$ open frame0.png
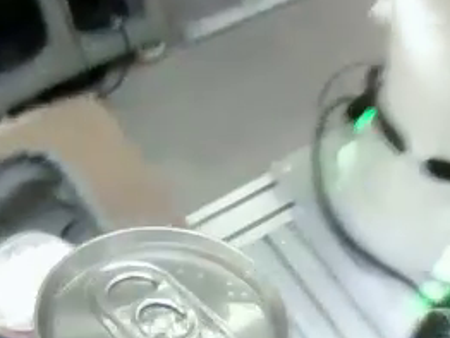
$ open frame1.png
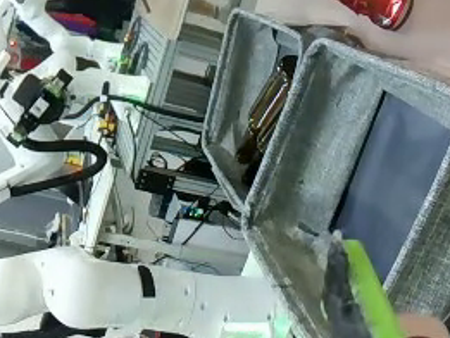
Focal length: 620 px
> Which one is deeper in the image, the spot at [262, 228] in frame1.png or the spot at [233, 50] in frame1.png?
The spot at [233, 50] in frame1.png is more distant.
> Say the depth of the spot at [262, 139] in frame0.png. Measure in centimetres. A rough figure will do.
Its depth is about 166 centimetres.
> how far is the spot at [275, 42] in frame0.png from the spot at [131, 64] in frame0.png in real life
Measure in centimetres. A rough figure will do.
roughly 44 centimetres
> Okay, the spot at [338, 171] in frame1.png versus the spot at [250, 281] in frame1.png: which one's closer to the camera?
The nearer one is the spot at [338, 171] in frame1.png.
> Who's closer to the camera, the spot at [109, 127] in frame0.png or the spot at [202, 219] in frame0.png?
It looks like the spot at [109, 127] in frame0.png is nearer.
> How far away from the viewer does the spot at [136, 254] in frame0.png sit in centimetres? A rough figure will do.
It's 13 centimetres away.
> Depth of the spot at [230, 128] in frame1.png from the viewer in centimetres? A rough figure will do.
Roughly 97 centimetres from the viewpoint.
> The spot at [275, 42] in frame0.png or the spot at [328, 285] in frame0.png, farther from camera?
The farther one is the spot at [275, 42] in frame0.png.
